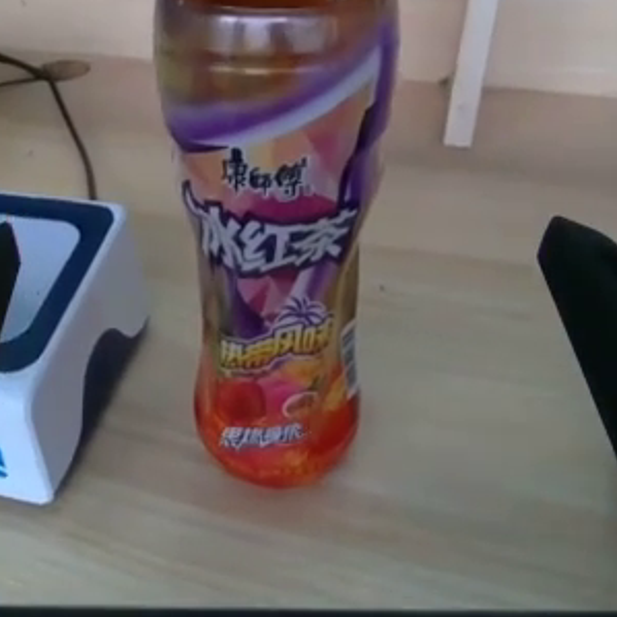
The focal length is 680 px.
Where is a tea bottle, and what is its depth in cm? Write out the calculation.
Location: (275, 207)
Edges: (180, 193), (374, 193)
Size in pixels = 374 - 180 = 194 px
Actual size: about 5.2 cm
Distance from the camera = focal length * actual size / size in pixels = 680 * 5.2 / 194 = 18.2 cm
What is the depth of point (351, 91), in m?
0.155
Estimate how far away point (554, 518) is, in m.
0.241
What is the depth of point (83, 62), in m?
0.566
